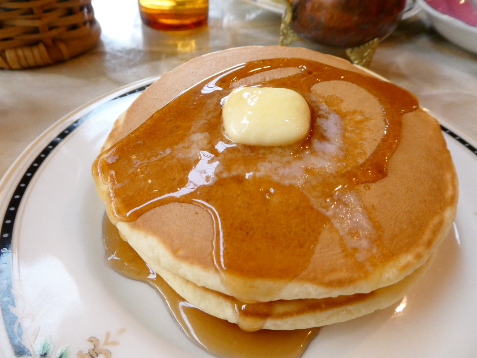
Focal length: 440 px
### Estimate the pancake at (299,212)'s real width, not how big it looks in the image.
~13.5 centimetres

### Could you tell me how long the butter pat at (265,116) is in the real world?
~3.6 centimetres

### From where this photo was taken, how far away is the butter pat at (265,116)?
~17.7 centimetres

